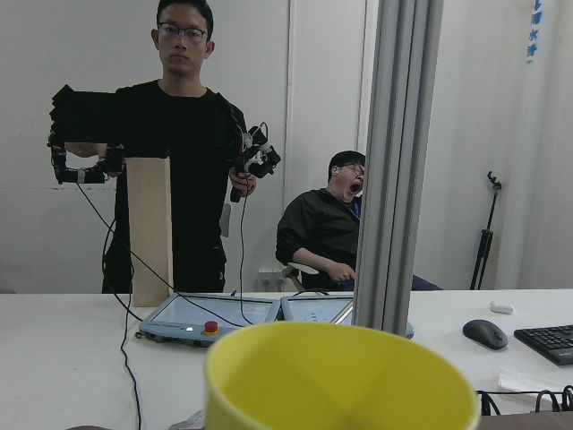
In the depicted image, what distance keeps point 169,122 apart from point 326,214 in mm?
1087

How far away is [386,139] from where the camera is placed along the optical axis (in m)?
0.455

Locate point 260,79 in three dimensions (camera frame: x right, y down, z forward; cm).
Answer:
(-15.2, -78.2, 235.8)

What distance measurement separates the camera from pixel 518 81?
8.474ft

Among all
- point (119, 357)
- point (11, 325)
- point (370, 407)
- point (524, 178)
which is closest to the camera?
point (370, 407)

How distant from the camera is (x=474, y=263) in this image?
2.800 meters

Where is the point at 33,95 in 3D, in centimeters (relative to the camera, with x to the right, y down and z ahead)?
(-131.2, -63.2, 214.9)

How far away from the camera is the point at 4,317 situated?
40.42 inches

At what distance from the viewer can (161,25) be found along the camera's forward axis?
1208 mm

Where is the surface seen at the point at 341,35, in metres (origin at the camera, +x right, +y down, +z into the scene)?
(0.314, -1.046, 2.393)

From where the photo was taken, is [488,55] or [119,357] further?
[488,55]

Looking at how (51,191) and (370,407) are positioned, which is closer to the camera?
(370,407)

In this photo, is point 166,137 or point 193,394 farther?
point 166,137

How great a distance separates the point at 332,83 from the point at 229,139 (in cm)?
152.7

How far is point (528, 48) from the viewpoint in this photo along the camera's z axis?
2465 mm

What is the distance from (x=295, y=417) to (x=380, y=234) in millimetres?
340

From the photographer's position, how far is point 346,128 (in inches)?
99.16

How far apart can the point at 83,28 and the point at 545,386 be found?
2415mm

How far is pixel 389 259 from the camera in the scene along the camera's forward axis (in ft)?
1.579

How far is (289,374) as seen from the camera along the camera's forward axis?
15.2 cm

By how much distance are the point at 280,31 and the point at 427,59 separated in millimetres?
2075

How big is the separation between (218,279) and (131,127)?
636mm

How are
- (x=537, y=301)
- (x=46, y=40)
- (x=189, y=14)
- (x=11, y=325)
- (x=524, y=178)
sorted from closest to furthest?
(x=11, y=325) → (x=189, y=14) → (x=537, y=301) → (x=46, y=40) → (x=524, y=178)
